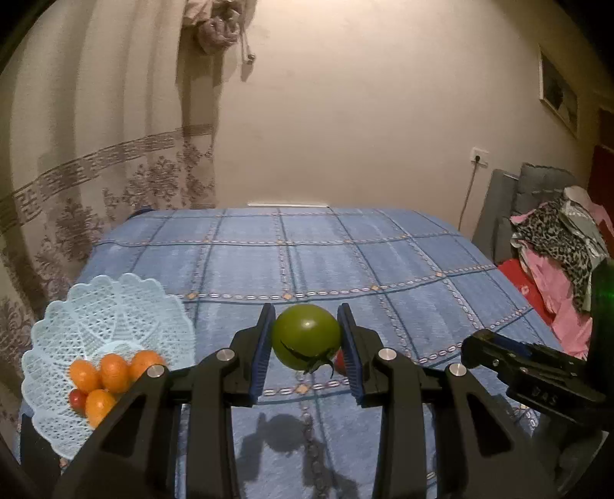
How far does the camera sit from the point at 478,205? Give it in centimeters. 128.6 centimeters
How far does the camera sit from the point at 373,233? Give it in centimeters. 47.1 centimeters
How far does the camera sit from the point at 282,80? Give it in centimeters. 87.5 centimeters
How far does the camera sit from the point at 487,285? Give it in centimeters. 33.6 centimeters
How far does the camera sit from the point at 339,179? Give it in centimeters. 115.7 centimeters
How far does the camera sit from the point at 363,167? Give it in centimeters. 113.2 centimeters
